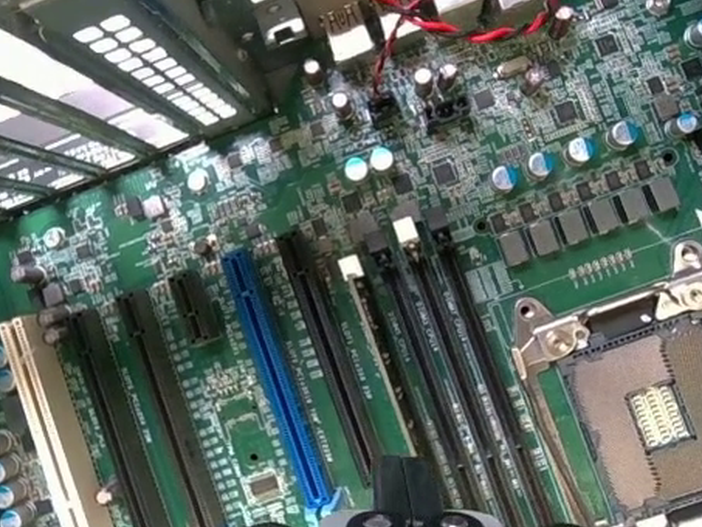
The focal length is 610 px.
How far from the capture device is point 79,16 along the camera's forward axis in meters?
0.120

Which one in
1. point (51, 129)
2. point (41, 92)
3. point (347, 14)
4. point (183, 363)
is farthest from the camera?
point (183, 363)

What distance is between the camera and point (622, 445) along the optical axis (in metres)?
0.202

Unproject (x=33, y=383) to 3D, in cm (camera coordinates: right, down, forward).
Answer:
(-10.9, 4.1, 21.0)

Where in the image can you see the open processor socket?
[653,414]

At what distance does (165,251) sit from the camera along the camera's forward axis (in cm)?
22.2

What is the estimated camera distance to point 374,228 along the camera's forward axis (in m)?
0.210

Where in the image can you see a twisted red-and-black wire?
(448,27)

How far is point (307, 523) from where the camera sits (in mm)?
215

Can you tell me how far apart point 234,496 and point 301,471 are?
0.096 feet

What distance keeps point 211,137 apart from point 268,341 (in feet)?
0.253

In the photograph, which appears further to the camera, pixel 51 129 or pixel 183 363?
pixel 183 363

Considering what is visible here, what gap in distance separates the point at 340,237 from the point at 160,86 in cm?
8.0

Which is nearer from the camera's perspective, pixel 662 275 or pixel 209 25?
pixel 209 25

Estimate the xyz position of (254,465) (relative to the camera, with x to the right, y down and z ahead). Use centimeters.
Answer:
(-3.4, 7.2, 21.7)

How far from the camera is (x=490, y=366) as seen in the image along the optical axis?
203 mm

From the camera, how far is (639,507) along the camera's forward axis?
0.200 meters

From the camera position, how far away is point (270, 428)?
0.217 metres
